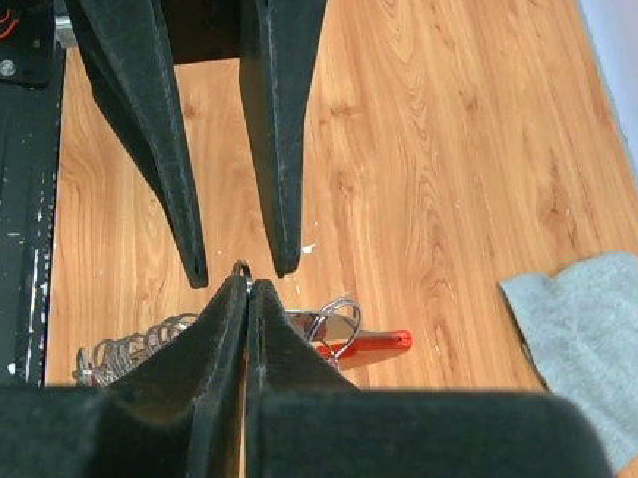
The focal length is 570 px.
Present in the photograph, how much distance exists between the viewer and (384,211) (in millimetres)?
592

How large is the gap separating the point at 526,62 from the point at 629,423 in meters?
0.46

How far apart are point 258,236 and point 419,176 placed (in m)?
0.20

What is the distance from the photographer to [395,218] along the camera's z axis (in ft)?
1.95

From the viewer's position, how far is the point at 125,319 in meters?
0.45

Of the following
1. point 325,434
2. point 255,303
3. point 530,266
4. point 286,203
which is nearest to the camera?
point 325,434

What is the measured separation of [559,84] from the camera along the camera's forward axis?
783 mm

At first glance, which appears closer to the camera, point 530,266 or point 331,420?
point 331,420

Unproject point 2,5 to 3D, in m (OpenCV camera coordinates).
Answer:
(-0.280, -0.207, 0.473)

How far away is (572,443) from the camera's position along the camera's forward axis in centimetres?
3.4

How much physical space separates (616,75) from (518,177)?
282mm

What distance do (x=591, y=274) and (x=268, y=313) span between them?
1.999ft

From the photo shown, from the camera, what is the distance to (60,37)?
1.638 ft

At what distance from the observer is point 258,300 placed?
0.412 feet

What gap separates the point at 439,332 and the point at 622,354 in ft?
0.70

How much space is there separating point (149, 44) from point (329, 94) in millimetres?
505

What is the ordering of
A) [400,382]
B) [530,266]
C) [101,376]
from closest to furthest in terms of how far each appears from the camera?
[101,376] < [400,382] < [530,266]

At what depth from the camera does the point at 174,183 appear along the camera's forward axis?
0.14m

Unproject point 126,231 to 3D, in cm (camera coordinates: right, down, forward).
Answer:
(-16.4, -0.6, 47.3)

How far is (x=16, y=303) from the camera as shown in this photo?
0.42 metres

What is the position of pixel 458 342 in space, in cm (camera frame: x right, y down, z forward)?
(13.6, 10.2, 57.4)

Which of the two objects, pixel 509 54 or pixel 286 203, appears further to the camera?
pixel 509 54
